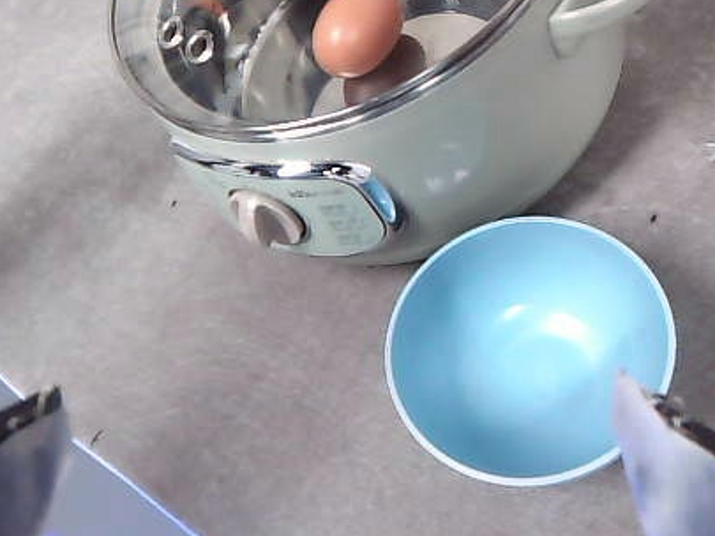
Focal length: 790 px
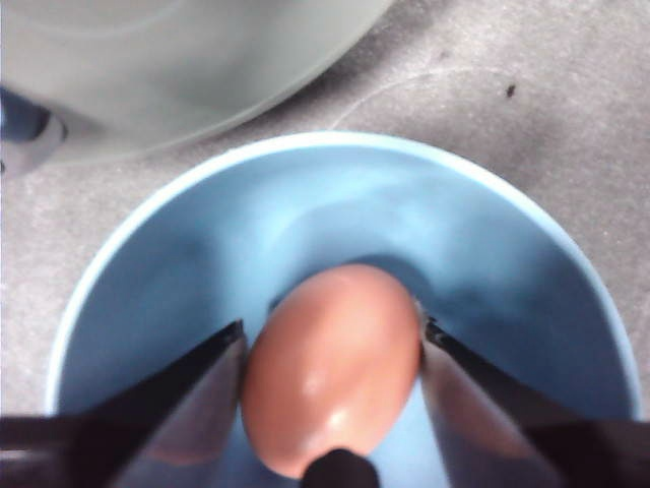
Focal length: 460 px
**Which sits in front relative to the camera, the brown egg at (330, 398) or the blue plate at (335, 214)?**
the brown egg

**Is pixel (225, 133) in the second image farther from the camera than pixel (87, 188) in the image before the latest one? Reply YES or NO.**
NO

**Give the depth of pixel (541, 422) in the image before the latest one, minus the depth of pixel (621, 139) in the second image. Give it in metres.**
0.222 m

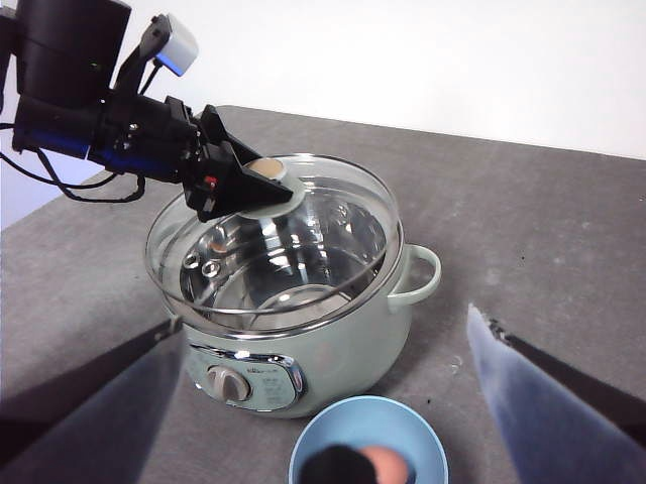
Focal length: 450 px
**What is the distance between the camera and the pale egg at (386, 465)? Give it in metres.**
0.383 m

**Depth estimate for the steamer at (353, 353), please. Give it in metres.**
0.387 m

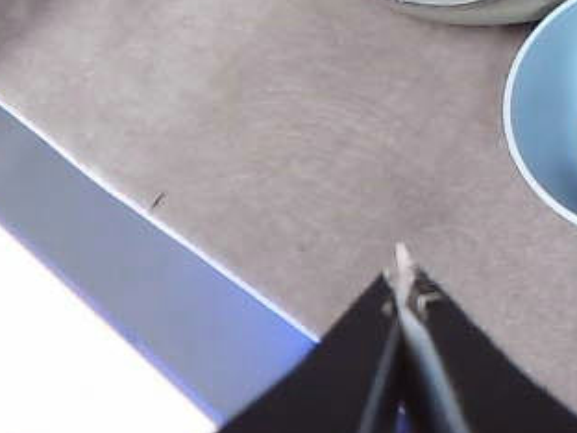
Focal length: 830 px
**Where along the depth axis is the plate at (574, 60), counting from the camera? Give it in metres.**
0.348 m

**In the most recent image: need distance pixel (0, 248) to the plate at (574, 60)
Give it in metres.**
0.321 m

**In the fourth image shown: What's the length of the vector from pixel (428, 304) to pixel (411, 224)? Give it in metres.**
0.274 m

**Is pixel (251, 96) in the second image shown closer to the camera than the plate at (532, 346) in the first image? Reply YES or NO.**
YES

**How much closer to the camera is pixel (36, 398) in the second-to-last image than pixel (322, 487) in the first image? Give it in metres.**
0.315 m

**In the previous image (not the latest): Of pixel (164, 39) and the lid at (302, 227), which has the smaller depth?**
pixel (164, 39)

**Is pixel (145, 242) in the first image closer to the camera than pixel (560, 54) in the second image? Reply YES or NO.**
NO

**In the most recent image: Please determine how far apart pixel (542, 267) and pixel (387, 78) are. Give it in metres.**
0.131 m

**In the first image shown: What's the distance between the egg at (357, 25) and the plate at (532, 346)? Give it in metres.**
0.187 m

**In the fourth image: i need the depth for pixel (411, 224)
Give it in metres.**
0.387 m

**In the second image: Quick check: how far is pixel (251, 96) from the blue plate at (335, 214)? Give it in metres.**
0.037 m

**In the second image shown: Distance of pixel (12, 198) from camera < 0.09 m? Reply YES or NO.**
NO

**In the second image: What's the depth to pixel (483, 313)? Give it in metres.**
0.126 m

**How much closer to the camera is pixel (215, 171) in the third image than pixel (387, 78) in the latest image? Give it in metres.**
0.062 m

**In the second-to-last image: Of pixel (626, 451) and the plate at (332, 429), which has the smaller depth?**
pixel (626, 451)

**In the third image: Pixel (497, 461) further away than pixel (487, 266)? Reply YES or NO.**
NO

